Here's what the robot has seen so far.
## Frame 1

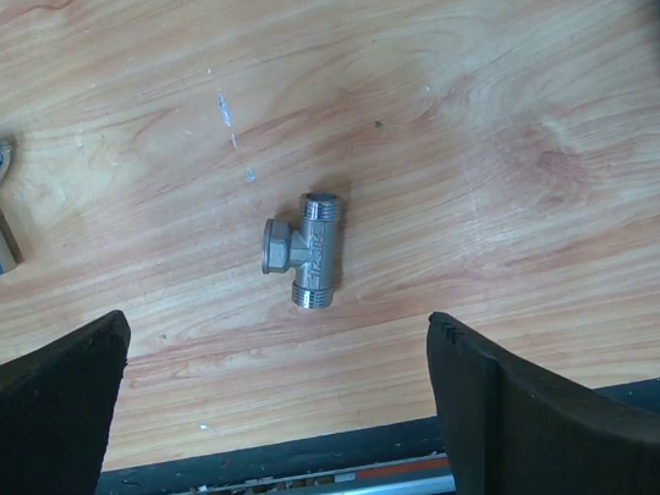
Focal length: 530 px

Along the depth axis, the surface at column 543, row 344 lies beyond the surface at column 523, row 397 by 16.8 centimeters.
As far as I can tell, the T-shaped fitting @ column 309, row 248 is 23.7 centimeters from the camera.
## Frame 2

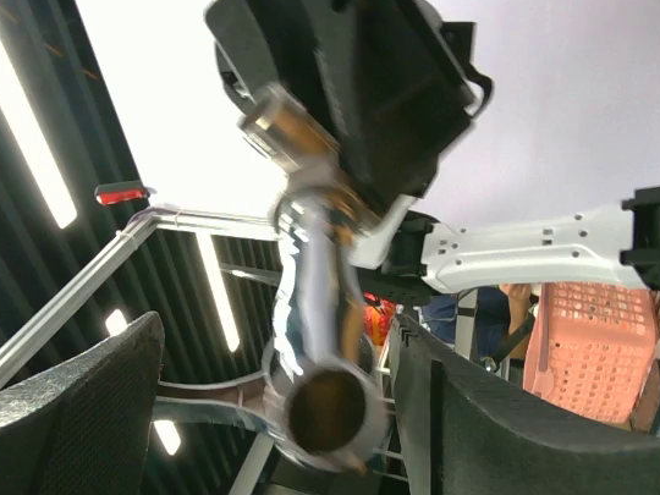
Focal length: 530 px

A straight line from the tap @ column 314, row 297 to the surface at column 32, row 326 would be 83.4 centimeters long.
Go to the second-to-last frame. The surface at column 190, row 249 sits 26.5 centimeters from the camera.
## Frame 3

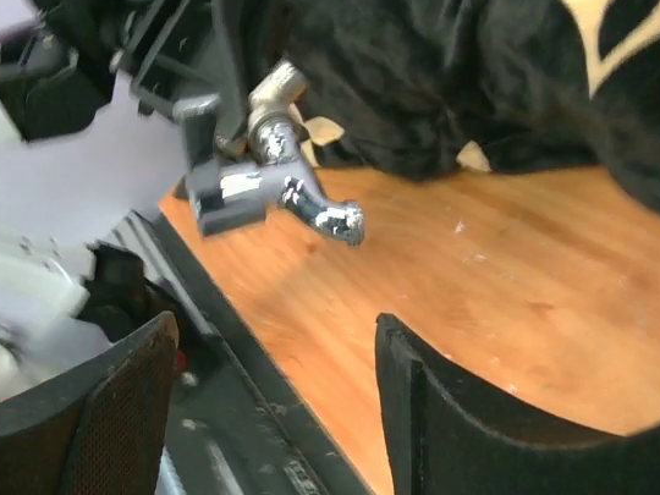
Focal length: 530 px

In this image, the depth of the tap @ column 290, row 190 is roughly 22.3 centimeters.
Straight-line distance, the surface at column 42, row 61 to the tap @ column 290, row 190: 24.6 centimeters.
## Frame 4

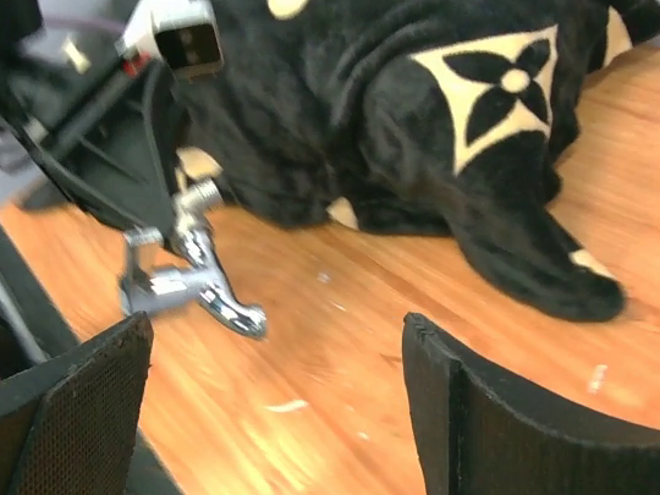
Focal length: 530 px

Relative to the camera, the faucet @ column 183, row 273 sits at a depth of 27.0 centimeters.
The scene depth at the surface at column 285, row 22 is 49.3 centimeters.
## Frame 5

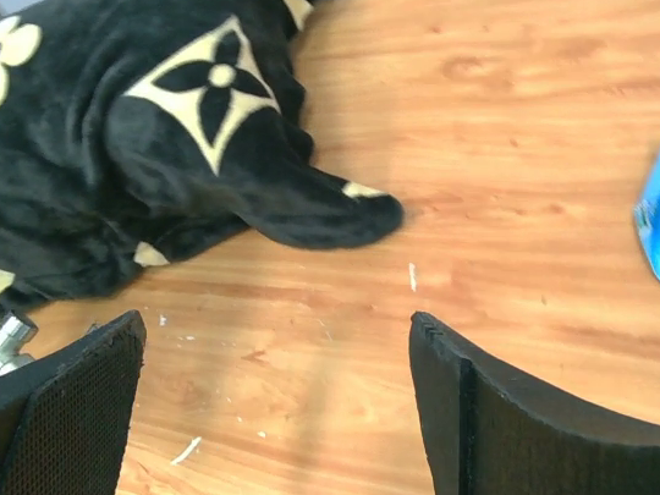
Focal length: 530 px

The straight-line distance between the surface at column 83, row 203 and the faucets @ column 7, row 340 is 21.0 centimeters.
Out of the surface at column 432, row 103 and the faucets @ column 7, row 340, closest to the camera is the faucets @ column 7, row 340.
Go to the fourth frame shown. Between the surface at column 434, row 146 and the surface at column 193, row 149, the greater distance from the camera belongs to the surface at column 193, row 149.
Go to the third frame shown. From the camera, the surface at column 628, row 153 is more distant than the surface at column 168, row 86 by 11.3 centimeters.
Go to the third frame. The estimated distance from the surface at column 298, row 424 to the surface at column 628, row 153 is 36.0 centimeters.
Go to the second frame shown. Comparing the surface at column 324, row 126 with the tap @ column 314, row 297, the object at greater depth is the surface at column 324, row 126.
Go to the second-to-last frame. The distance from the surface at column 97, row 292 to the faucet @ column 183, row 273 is 37.0 centimeters.
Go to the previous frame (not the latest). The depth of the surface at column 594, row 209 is 51.2 centimeters.
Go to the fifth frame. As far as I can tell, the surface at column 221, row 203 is 49.4 centimeters from the camera.
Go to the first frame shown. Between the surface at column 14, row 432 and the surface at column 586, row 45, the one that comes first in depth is the surface at column 14, row 432.
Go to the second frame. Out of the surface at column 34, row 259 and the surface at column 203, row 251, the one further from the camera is the surface at column 203, row 251.
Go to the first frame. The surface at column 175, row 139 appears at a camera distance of 25.0 centimeters.
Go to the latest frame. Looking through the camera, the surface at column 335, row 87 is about 61.8 centimeters away.
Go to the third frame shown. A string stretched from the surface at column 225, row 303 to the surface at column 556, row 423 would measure 59.6 centimeters.
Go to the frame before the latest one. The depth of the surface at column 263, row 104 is 49.9 centimeters.
